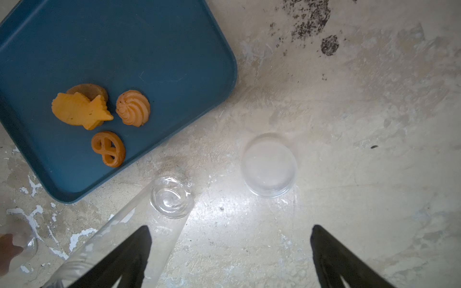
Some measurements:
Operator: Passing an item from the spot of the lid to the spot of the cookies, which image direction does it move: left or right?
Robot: left
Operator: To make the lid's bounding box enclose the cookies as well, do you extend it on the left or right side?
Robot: left
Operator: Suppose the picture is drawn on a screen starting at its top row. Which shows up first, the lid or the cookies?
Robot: the cookies
